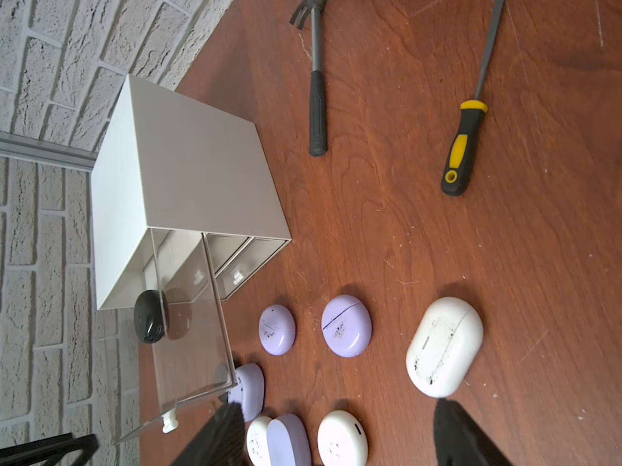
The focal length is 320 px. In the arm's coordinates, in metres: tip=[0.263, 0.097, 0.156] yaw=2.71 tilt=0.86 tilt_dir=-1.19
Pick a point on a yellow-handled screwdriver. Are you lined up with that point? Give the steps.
Yellow-handled screwdriver: pixel (463, 151)
Where the gripper would land if lowered vertically: (489, 341)
Error right in the image: about -0.009 m
Error up in the image: about 0.120 m
Image right, in the arm's axes = (cos(yaw), sin(yaw)) = (cos(2.71), sin(2.71)) = (-0.908, 0.418)
Image up, in the arm's axes = (-sin(yaw), cos(yaw)) = (-0.418, -0.908)
Move = error right * image right + error up * image up = -0.009 * (-0.908, 0.418) + 0.120 * (-0.418, -0.908) = (-0.042, -0.113) m
Goal = tip + move = (0.263, 0.097) + (-0.042, -0.113) = (0.221, -0.016) m
Length of the move = sqrt((-0.042)^2 + (-0.113)^2) = 0.121 m
Lined up (within 0.02 m)? 0.121 >= 0.02, so no
